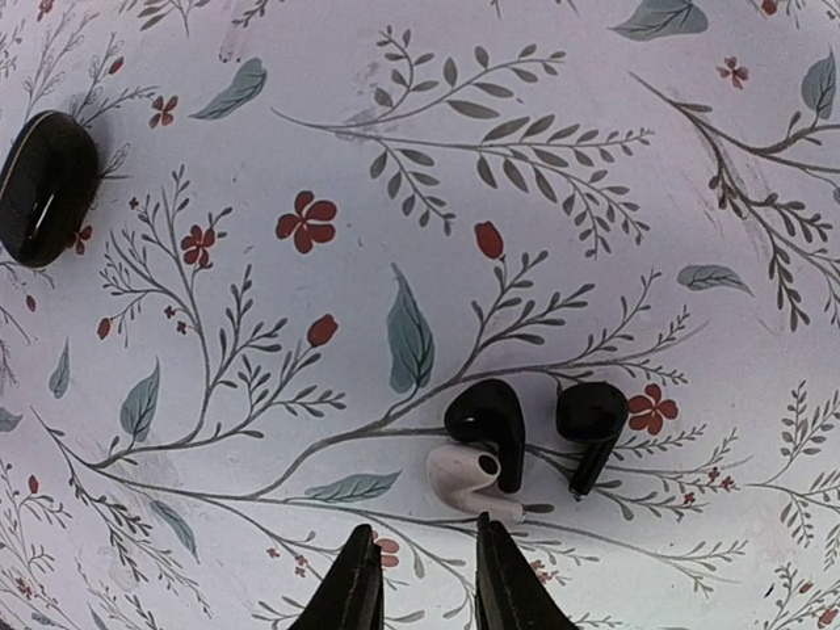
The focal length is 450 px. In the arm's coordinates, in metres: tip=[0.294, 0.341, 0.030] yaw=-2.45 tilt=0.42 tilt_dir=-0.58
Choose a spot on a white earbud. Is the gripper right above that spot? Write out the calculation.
White earbud: pixel (460, 471)
Where the gripper would land: (437, 503)
Error right in the image ≈ 0.006 m
Error up in the image ≈ 0.011 m
Image right, in the arm's axes = (cos(yaw), sin(yaw)) = (cos(-2.45), sin(-2.45)) = (-0.770, -0.638)
Image up, in the arm's axes = (-sin(yaw), cos(yaw)) = (0.638, -0.770)
Move = error right * image right + error up * image up = 0.006 * (-0.770, -0.638) + 0.011 * (0.638, -0.770) = (0.002, -0.012) m
New position = tip + move = (0.294, 0.341) + (0.002, -0.012) = (0.296, 0.329) m
Length of the move = sqrt(0.002^2 + (-0.012)^2) = 0.012 m
Lined up (within 0.02 m)? 0.012 < 0.02, so yes
